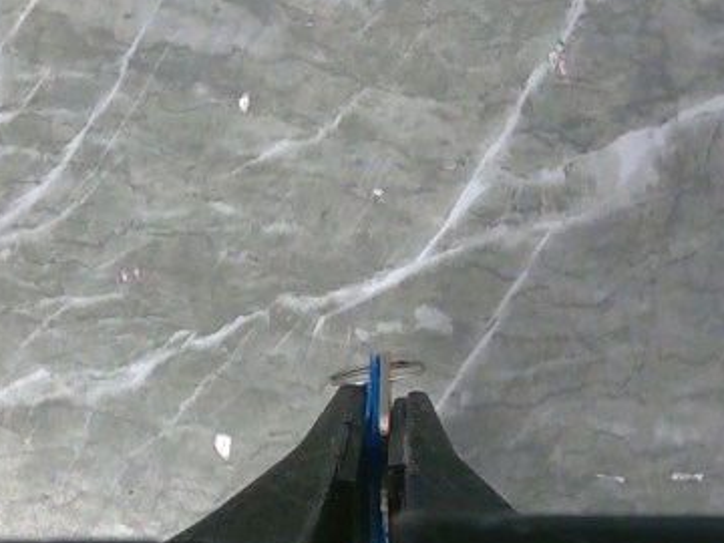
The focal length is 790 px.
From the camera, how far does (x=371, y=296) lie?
6.82 inches

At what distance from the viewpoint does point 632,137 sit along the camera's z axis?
0.553 ft

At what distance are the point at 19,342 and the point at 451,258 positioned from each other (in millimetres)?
97

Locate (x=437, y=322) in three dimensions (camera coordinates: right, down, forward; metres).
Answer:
(0.017, 0.011, 0.172)

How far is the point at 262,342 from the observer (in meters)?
0.175

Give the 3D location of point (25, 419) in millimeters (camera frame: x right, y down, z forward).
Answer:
(-75, 33, 179)

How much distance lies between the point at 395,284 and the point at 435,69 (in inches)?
1.85

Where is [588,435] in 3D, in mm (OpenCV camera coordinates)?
(50, 36, 171)

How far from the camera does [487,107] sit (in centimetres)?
17.0

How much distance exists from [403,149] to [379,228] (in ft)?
0.058

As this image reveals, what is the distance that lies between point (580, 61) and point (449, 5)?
3.0 cm

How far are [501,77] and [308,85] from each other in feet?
0.136

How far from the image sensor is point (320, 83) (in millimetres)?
173

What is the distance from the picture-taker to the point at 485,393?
0.172m

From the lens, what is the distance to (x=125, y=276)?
0.177 m

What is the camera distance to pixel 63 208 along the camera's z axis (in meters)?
0.177

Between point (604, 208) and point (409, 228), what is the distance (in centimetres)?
4.3

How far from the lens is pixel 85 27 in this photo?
17.6 cm
